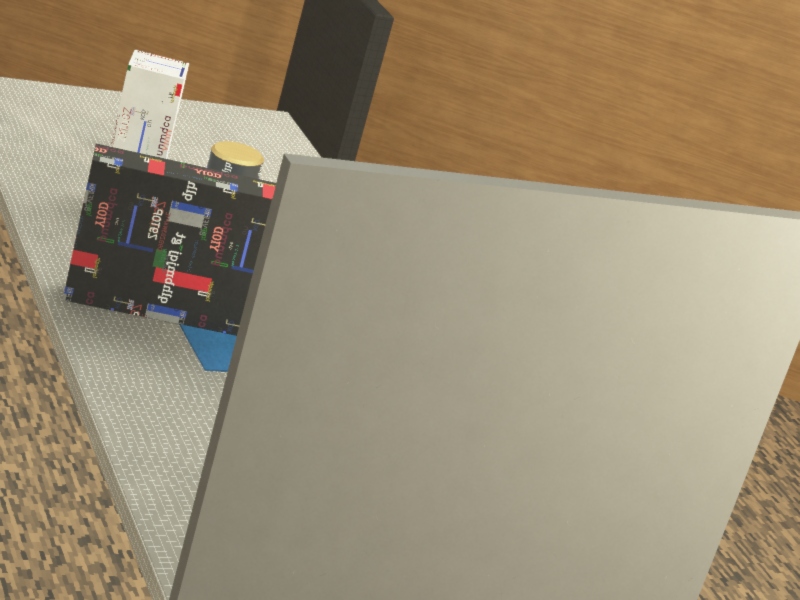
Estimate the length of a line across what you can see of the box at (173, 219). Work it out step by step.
Physical size: about 19.7 cm
Endpoints: (152, 318), (185, 163)
Size in the image = sqrt((185 - 152)^2 + (318 - 163)^2) = 158 px
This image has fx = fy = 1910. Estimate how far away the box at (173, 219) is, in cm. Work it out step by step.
Distance = focal length * physical size / size in the image = 1910 * 19.7 / 158 = 238.1 cm
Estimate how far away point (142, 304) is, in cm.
233.5
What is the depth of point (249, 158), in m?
2.606
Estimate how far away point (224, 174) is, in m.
2.317
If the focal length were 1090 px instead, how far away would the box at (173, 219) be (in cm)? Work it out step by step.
Distance = focal length * physical size / size in the image = 1090 * 19.7 / 158 = 135.9 cm
